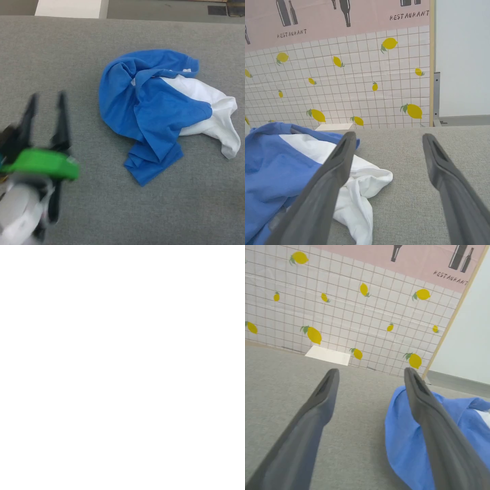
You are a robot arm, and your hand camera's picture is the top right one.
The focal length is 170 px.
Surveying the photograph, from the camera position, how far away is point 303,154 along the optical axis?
242mm

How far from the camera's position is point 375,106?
3.064 feet

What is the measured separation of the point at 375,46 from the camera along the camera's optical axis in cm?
79.9

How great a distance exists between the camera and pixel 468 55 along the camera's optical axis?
0.846 meters

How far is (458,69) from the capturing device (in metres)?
0.887

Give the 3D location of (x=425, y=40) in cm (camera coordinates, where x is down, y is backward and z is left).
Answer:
(-37.0, -73.5, -26.3)

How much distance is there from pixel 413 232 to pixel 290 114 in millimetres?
1069

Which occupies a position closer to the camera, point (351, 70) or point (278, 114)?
point (351, 70)

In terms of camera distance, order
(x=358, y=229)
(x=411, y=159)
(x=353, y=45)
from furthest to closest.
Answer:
(x=353, y=45) → (x=411, y=159) → (x=358, y=229)

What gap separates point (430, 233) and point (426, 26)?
0.783 metres

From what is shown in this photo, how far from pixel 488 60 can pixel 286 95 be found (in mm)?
1151

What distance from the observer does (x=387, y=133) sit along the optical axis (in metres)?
0.412

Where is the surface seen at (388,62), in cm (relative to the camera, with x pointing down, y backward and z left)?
(-29.4, -81.5, -10.6)

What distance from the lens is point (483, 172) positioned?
0.243m

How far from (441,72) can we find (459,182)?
982mm

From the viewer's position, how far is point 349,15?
0.768 metres

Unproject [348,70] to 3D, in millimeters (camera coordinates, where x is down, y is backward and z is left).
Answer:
(-272, -881, 97)

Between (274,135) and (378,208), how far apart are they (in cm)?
17.5

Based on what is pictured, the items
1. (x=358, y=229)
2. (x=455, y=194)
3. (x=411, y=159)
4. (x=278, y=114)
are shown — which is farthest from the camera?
(x=278, y=114)

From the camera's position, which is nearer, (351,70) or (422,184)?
(422,184)

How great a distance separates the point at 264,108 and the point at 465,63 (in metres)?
1.233

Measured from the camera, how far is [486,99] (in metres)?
0.918

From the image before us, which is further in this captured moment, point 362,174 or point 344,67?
point 344,67
